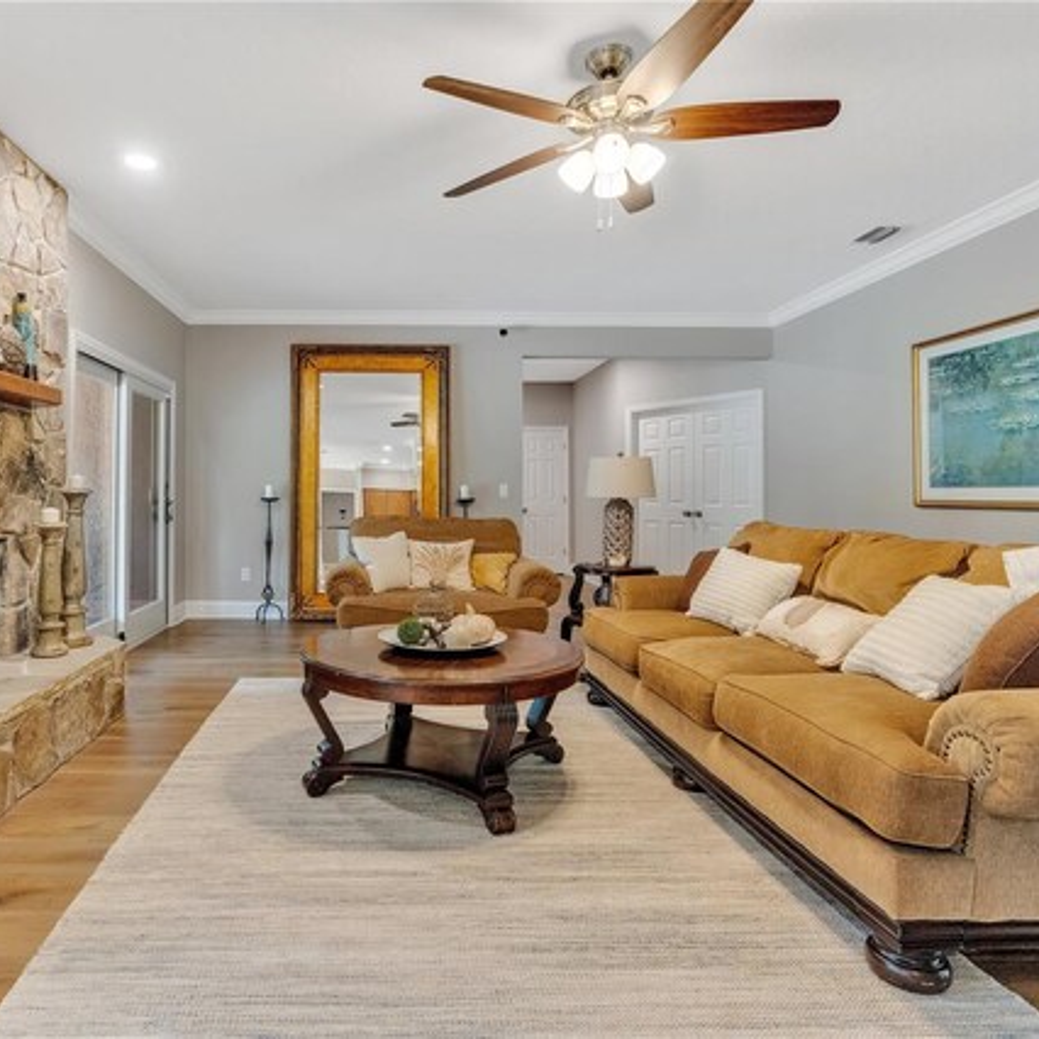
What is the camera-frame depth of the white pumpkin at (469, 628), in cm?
249.6
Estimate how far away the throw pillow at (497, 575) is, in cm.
470.3
